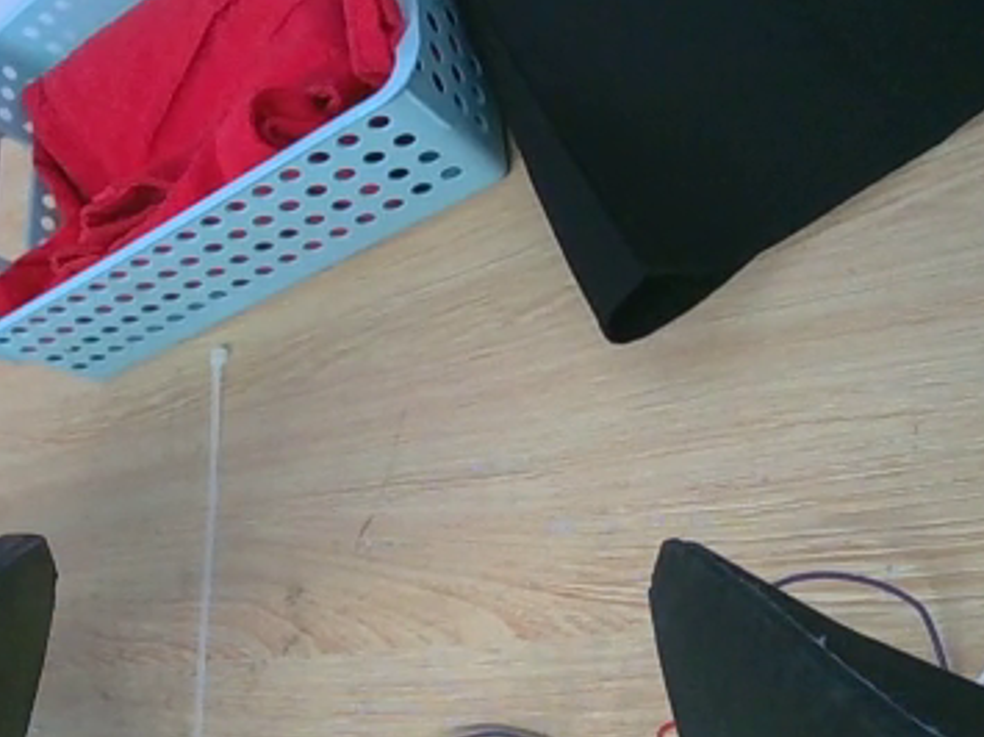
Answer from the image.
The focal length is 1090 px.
[INFO] the basket seen at (417,148) left/right of gripper: right
[INFO] the basket seen at (417,148) approach-axis distance ahead of gripper: 11 in
